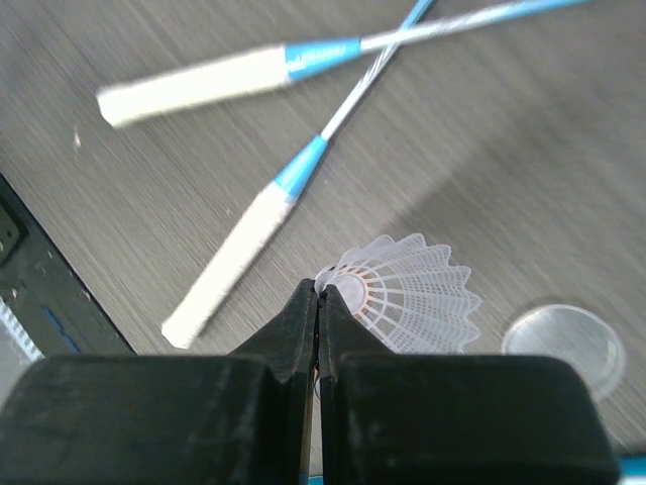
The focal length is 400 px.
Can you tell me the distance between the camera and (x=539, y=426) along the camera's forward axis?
31 mm

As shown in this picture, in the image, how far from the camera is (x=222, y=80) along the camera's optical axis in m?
0.27

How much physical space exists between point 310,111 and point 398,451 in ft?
0.88

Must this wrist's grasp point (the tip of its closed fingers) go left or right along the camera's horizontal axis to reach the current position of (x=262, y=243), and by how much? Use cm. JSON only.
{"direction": "left", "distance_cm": 4.2}

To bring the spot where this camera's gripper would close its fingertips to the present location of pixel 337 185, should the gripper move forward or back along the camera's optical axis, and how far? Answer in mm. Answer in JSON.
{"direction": "forward", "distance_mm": 129}

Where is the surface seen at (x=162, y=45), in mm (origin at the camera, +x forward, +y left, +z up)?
(307, 128, 154)

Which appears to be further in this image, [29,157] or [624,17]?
[29,157]

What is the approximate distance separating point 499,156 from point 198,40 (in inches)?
9.12

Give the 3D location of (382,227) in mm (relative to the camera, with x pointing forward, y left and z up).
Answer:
(273, -40, 10)

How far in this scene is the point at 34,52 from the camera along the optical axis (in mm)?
353

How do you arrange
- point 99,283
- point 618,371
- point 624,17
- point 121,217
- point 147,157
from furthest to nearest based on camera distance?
point 99,283, point 121,217, point 147,157, point 618,371, point 624,17

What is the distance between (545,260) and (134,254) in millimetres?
327

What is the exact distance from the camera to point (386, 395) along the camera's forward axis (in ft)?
0.11

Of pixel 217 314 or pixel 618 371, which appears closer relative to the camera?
pixel 618 371

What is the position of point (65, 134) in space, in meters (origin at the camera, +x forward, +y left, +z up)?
(0.358, 0.237, 0.098)

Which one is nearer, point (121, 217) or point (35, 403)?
point (35, 403)

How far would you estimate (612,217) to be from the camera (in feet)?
0.74

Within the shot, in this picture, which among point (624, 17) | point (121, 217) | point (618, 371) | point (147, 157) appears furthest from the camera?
point (121, 217)

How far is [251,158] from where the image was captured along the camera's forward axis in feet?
0.98

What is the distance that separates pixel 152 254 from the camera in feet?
1.14

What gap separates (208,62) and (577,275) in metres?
0.29

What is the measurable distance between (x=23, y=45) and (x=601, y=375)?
0.53 m

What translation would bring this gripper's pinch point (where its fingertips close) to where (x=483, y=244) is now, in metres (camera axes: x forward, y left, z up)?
(0.103, -0.105, 0.017)

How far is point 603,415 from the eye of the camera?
0.25 m

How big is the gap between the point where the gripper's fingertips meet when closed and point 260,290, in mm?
174

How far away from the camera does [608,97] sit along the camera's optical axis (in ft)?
0.71

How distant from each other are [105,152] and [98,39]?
9.2 cm
